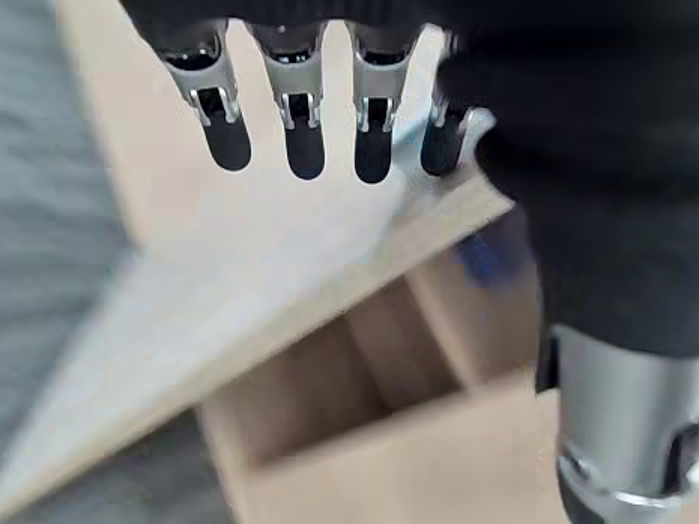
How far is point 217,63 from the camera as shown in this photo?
12.3cm

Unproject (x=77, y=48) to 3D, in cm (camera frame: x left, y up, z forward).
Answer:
(49.9, 39.3, 83.9)

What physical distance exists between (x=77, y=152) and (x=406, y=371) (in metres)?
0.680

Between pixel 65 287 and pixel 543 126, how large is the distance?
0.770 metres

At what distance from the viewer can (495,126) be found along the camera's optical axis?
0.064m

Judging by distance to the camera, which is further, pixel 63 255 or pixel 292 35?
pixel 63 255

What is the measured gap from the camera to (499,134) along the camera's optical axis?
62 mm

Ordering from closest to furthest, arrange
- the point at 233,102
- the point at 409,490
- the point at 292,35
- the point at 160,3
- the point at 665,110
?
the point at 665,110, the point at 160,3, the point at 292,35, the point at 233,102, the point at 409,490

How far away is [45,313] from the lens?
64.8 centimetres

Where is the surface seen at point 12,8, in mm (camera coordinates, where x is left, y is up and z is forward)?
(638, 482, 864)

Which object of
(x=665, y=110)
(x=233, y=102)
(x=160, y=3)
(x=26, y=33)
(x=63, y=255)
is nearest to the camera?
(x=665, y=110)

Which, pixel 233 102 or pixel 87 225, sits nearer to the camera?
pixel 233 102

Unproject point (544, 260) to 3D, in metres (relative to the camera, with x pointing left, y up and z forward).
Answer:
(-0.027, 0.000, 0.062)

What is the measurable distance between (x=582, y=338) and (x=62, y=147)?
0.923 meters

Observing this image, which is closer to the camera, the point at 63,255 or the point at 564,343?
the point at 564,343

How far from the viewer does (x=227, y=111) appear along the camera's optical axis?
14.8 centimetres

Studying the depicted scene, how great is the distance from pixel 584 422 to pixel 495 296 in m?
0.522

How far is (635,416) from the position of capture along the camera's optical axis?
0.196 ft

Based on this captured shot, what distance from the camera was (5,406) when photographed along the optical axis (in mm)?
565

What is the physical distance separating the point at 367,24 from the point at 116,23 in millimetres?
859

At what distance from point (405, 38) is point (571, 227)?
0.244 ft

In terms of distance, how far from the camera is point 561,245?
57 mm

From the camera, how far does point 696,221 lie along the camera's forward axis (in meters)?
0.046
